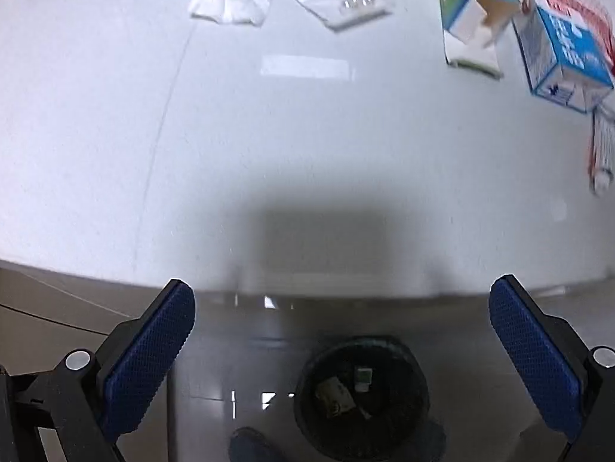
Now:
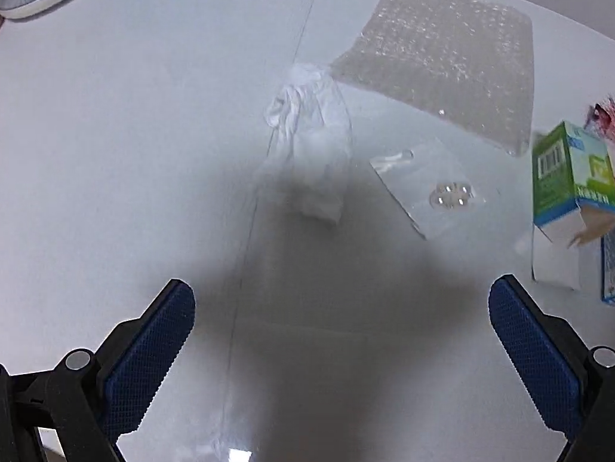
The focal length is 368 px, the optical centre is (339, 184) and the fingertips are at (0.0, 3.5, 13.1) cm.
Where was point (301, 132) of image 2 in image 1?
out of view
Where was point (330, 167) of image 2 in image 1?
out of view
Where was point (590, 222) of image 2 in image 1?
[490, 9]
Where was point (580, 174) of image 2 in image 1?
out of view
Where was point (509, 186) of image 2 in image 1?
[417, 7]
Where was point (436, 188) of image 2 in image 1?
out of view
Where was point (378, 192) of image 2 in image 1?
[295, 7]
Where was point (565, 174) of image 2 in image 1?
out of view
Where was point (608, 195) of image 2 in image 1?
out of view
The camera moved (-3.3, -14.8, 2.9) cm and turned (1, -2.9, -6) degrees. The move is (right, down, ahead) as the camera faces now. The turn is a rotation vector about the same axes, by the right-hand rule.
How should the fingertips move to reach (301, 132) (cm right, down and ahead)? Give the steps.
Match in image 1: out of view, so can't triangulate
Estimated depth ~ 26.4 cm
Right of the camera = (x - centre x) * depth / focal length = (301 - 339) * 26.4 / 368 = -2.7 cm
Down from the camera = (y - centre y) * depth / focal length = (132 - 184) * 26.4 / 368 = -3.7 cm
Offset = (right, down, depth) - fingertips = (-2.7, -3.7, 26.4) - (0.0, 3.5, 13.1) = (-2.7, -7.2, 13.3) cm
Is that point where the fingertips would close? no
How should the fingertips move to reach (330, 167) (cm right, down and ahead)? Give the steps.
Match in image 1: out of view, so can't triangulate
Estimated depth ~ 25.3 cm
Right of the camera = (x - centre x) * depth / focal length = (330 - 339) * 25.3 / 368 = -0.6 cm
Down from the camera = (y - centre y) * depth / focal length = (167 - 184) * 25.3 / 368 = -1.2 cm
Offset = (right, down, depth) - fingertips = (-0.6, -1.2, 25.3) - (0.0, 3.5, 13.1) = (-0.6, -4.7, 12.2) cm
Is that point where the fingertips would close? no
